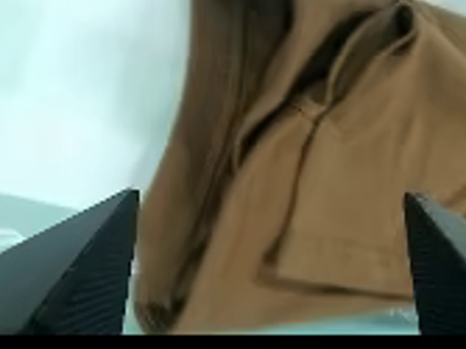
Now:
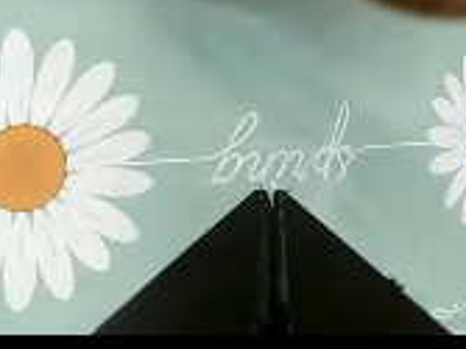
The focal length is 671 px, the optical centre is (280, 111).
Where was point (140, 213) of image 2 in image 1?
out of view
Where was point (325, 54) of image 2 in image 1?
out of view
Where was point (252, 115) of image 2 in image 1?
out of view
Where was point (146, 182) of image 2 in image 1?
out of view
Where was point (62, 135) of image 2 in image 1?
out of view
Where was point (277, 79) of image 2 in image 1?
out of view
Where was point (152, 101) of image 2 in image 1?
out of view
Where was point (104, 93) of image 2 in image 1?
out of view
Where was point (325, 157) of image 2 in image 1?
out of view
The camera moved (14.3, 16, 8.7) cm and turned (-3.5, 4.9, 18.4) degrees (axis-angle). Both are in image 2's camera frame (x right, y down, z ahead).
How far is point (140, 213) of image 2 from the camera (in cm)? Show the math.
In image 1: out of view, so can't triangulate
Depth: about 32.7 cm
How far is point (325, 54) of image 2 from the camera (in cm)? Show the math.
In image 1: out of view, so can't triangulate
Depth: about 39.3 cm
